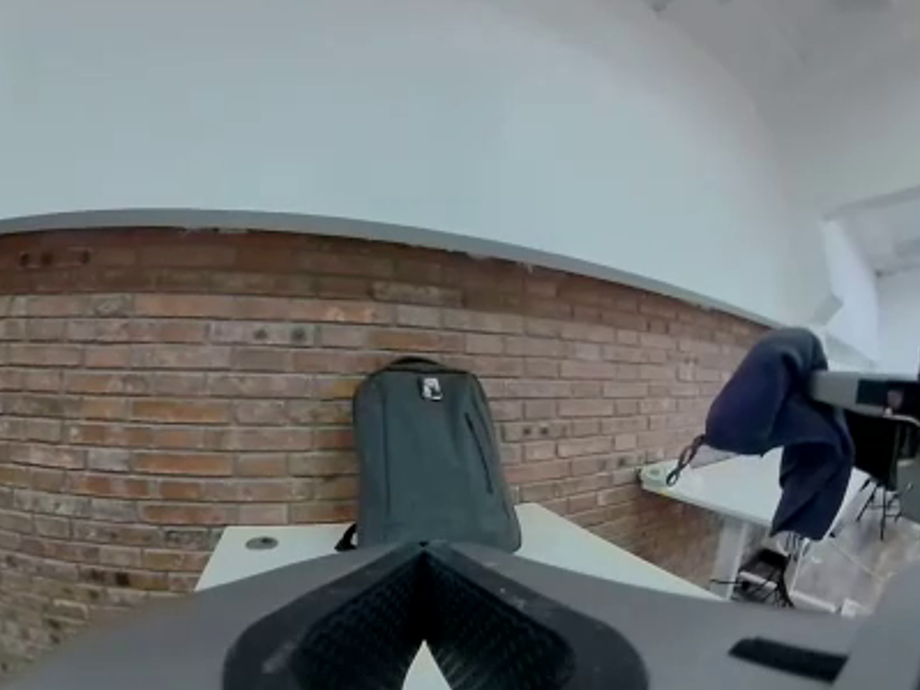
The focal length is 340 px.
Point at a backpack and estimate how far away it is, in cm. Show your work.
Location: (430, 462)
Edges: (356, 453), (499, 453)
Apparent size = 499 - 356 = 143 px
True size ~ 26.5 cm
Distance = focal length * true size / apparent size = 340 * 26.5 / 143 = 63.0 cm
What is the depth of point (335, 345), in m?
0.77
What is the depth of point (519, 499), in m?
0.90
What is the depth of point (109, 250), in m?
0.62
